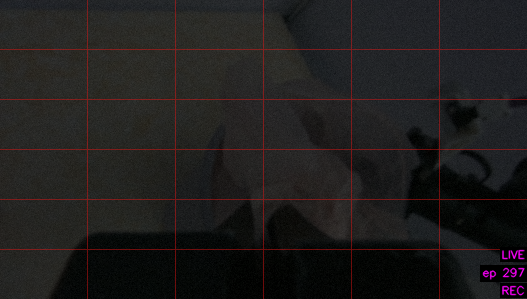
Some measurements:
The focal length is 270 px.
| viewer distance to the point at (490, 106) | 8.8 in |
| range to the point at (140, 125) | 19.8 in |
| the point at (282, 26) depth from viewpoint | 33.4 in |
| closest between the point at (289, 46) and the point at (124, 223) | The point at (124, 223) |
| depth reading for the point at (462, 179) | 10.7 in |
